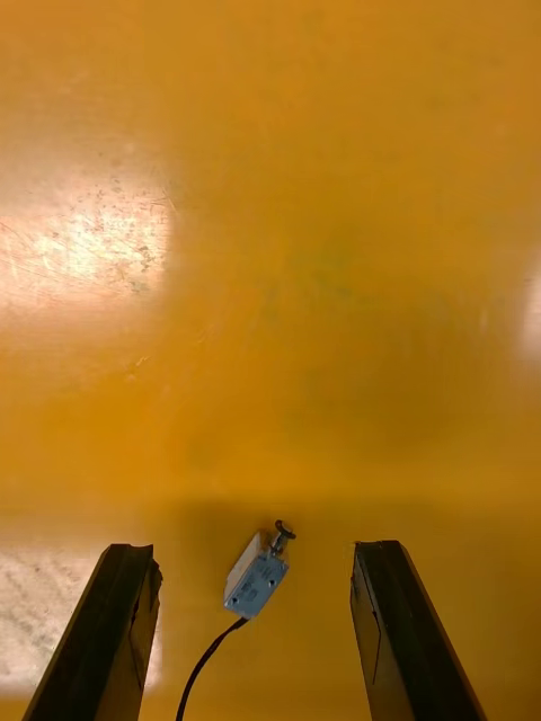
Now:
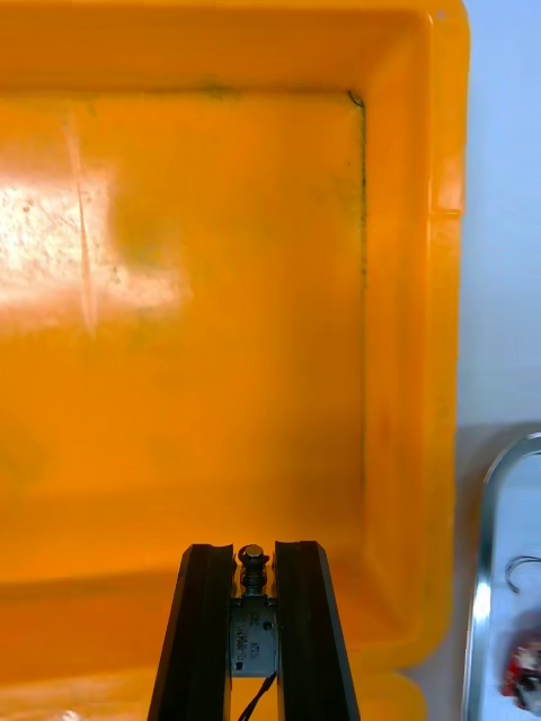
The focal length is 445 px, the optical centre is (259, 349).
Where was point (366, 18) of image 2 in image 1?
out of view
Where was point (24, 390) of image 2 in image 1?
[69, 504]
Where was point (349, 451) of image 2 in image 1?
out of view
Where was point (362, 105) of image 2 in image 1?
out of view
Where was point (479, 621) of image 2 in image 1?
out of view
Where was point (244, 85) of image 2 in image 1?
out of view
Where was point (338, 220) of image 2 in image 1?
out of view
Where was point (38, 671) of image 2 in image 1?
out of view
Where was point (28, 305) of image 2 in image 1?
[96, 345]
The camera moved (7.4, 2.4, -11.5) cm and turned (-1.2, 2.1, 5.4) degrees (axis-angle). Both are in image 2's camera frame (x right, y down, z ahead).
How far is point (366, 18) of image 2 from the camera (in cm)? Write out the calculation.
Same point in image 1: out of view, so can't triangulate
Depth ≈ 17.3 cm
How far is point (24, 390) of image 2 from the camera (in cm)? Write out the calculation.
Same point in image 1: (69, 504)
Lens distortion: small
Without the rotation = (69, 504) rotated by (1.2, -2.1, -5.4) degrees = (66, 514)
Disparity in y = 514 − 390 = 124 px
Pixels from centre = 514 − 349 = 165 px
Depth = (focal length × move down − pixels from centre × move ahead) / disparity = (445 × 2.4 − 165 × (-11.5)) / 124 = (1068 − (-1897.5)) / 124 = 2965.5 / 124 = 23.9 cm
